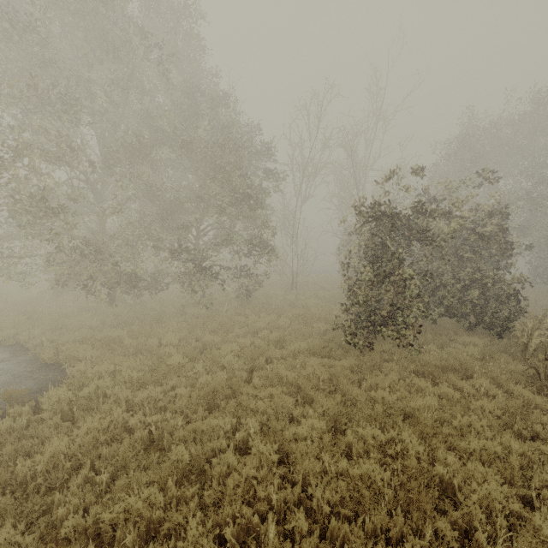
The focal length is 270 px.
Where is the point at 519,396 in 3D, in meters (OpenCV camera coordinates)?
(5.60, 2.79, 6.26)

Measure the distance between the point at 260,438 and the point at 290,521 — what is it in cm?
127

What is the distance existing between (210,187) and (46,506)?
42.6 ft

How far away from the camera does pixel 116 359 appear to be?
791 cm

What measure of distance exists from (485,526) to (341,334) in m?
6.58

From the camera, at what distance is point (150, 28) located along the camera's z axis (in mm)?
11977

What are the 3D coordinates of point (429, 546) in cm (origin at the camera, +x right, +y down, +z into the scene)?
(199, 350, 351)

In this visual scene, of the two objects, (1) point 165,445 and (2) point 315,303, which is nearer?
(1) point 165,445

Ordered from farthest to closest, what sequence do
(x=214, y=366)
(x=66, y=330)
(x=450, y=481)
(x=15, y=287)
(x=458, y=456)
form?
(x=15, y=287) → (x=66, y=330) → (x=214, y=366) → (x=458, y=456) → (x=450, y=481)

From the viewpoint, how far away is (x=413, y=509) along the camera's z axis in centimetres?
353

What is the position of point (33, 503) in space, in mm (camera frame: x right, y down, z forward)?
(-3520, 3357, 4016)

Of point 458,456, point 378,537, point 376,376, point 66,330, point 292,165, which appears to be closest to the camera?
point 378,537

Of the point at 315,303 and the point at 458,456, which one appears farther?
the point at 315,303

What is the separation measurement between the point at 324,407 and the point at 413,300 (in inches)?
182

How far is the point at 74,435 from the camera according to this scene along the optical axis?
4.84 meters

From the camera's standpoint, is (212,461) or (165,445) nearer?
(212,461)

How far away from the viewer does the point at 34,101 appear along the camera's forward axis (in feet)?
40.5

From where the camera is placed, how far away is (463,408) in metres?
5.99

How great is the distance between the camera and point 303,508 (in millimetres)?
4059

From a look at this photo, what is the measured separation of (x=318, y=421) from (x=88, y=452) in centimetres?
411

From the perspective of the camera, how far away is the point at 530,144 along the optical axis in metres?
19.0

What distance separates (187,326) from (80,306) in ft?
24.4

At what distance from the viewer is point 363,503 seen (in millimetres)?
3754
